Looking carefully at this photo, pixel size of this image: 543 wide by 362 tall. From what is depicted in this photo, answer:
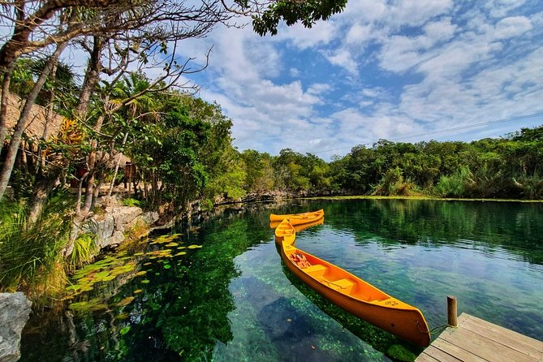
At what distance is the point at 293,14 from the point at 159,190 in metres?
15.3

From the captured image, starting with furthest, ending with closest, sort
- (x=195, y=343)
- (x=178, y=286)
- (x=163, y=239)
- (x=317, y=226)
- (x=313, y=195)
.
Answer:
(x=313, y=195), (x=317, y=226), (x=163, y=239), (x=178, y=286), (x=195, y=343)

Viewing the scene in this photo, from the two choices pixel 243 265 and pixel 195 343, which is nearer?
pixel 195 343

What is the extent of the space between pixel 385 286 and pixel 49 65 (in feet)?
29.6

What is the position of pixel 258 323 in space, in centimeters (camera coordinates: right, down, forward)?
(-30, 330, 559)

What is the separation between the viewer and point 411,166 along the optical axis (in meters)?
39.0

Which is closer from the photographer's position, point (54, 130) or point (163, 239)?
point (54, 130)

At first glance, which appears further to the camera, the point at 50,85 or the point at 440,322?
the point at 440,322

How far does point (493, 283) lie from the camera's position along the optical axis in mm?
7387

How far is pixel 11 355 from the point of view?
3.44 meters

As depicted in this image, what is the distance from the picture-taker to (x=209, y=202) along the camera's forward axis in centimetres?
1962

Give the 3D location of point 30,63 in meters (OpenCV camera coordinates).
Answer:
(-3.19, -1.55, 3.19)

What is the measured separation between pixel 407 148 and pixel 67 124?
159 ft

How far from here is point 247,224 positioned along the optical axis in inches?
742

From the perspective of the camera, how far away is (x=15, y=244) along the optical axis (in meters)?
4.87

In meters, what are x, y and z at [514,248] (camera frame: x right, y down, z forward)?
(10.68, 2.97, 10.58)

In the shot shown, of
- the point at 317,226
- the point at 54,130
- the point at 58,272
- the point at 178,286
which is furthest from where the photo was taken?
the point at 317,226

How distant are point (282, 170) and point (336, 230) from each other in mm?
31298

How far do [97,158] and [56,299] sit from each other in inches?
179

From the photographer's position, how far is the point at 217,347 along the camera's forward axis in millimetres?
4746

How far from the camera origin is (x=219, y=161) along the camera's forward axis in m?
19.2

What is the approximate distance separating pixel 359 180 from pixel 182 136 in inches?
1496

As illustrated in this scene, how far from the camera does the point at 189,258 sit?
997 centimetres
